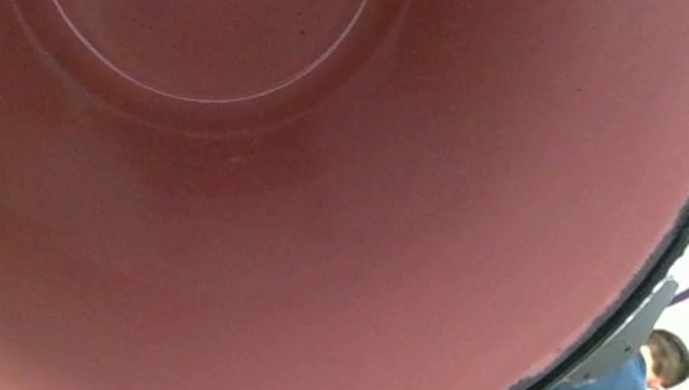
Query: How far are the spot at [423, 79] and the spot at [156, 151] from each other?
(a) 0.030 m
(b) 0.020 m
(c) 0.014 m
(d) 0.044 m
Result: d
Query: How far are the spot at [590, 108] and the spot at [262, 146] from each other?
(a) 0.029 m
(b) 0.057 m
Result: b
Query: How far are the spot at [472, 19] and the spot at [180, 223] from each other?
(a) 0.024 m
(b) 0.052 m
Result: b
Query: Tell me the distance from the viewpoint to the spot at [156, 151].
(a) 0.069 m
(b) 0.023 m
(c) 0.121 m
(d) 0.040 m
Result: c
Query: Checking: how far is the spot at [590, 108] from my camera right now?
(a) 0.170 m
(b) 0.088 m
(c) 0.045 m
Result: b
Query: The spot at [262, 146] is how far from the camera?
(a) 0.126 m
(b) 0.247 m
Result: a
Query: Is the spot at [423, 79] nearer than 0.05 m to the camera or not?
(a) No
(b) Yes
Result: a
